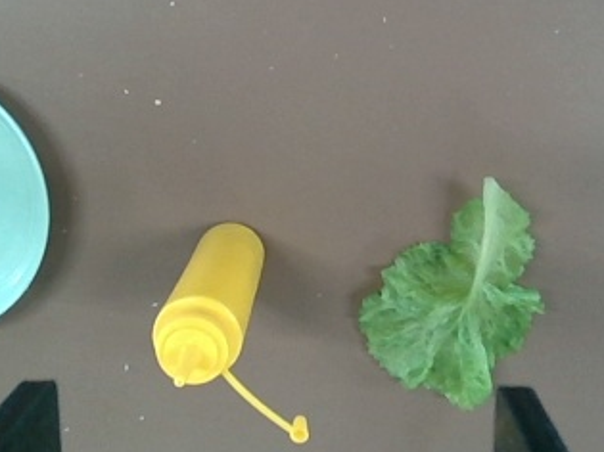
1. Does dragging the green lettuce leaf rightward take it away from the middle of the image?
yes
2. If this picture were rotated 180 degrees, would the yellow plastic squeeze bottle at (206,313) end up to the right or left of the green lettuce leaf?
right
